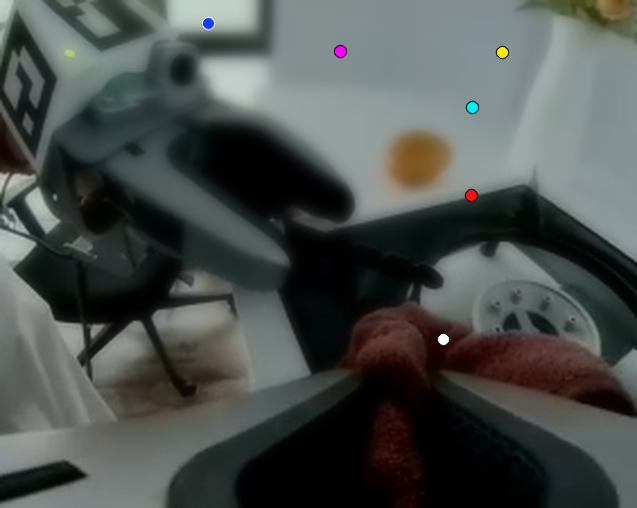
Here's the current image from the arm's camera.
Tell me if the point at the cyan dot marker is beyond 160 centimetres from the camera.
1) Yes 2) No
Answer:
2
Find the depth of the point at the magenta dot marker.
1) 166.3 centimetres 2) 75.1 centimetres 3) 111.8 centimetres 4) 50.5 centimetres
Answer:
3
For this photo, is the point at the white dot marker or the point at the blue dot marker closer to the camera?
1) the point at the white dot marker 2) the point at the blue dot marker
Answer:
1
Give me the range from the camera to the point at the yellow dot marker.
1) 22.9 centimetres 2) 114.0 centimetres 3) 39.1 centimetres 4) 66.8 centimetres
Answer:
2
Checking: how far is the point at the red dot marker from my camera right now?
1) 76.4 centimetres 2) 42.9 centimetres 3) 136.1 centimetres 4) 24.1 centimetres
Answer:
4
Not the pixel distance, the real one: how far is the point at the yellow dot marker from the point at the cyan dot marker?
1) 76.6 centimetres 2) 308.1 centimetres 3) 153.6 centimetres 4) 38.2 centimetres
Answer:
1
